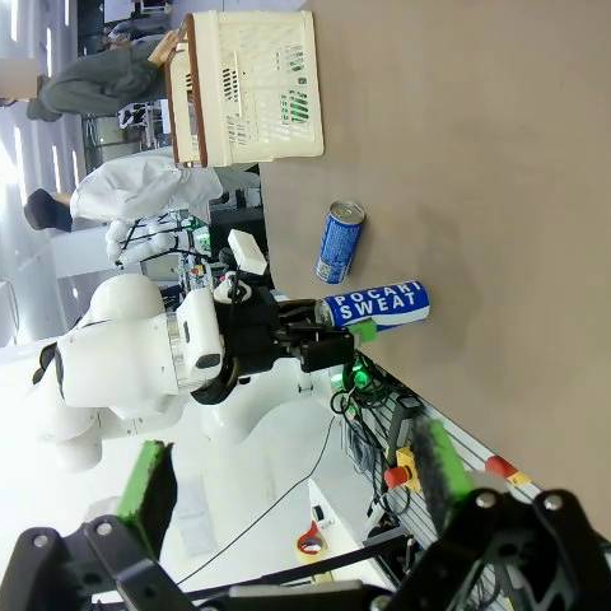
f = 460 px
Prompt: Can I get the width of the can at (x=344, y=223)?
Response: 5.1cm

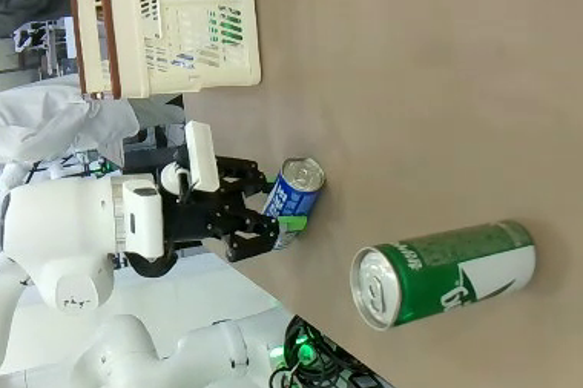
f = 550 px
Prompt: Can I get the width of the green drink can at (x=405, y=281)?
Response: 4.8cm

